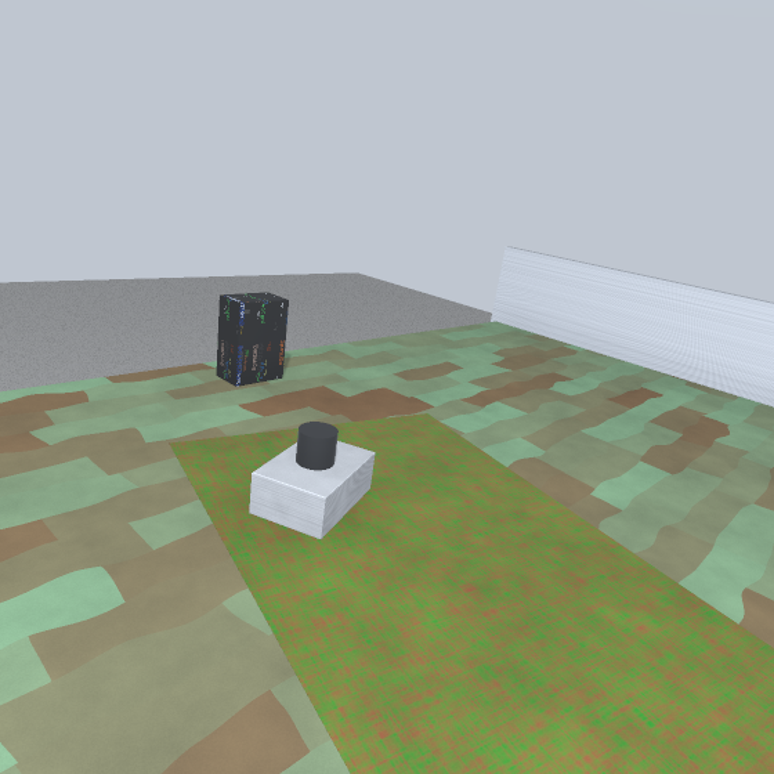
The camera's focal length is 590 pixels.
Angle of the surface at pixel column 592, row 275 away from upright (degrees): 0
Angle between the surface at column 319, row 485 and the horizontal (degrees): 0
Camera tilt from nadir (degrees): 70
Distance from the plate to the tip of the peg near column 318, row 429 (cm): 2.5
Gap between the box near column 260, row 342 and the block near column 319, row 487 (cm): 18.7
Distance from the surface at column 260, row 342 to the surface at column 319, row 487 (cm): 28.1
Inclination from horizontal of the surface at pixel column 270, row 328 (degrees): 90
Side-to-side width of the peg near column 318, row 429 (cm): 2.8
